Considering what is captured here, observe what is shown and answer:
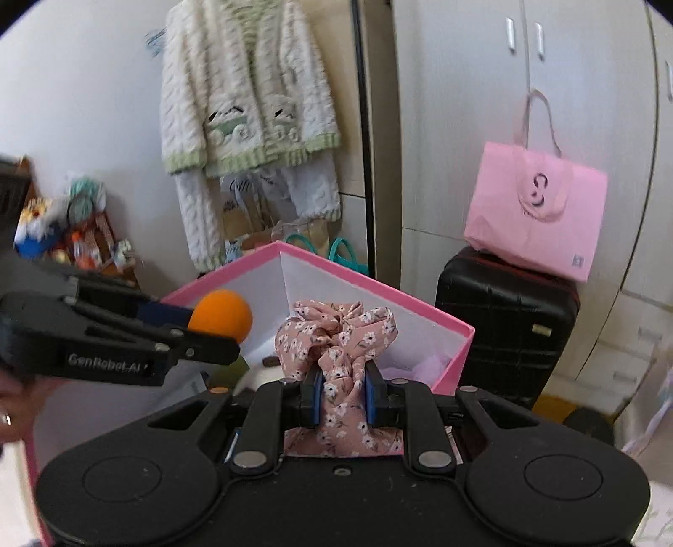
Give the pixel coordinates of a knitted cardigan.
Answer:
(248, 97)

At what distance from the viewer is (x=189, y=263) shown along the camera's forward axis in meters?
1.461

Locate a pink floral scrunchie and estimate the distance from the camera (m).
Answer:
(336, 336), 0.135 m

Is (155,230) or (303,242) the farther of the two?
(155,230)

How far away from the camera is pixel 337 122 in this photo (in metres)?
0.978

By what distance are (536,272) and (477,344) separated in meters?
0.230

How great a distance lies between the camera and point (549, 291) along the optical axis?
1.942ft

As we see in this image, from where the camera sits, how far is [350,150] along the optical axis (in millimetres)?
1023

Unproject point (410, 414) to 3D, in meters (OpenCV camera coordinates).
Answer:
(0.018, 0.030, 0.077)

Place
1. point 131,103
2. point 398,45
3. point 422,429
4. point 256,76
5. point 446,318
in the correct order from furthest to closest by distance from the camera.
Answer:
point 131,103
point 256,76
point 398,45
point 446,318
point 422,429

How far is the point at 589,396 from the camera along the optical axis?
0.809 metres

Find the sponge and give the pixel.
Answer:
(221, 313)

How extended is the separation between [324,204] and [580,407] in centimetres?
123.1

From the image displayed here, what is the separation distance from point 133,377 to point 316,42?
1.145 m

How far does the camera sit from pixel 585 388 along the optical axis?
80.7 cm

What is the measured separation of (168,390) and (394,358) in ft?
0.665

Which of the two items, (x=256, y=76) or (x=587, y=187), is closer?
(x=587, y=187)

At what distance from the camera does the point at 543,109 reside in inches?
20.58

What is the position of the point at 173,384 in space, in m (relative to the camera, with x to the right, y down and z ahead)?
(-0.151, 0.078, 0.247)

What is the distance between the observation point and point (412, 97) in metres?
0.706
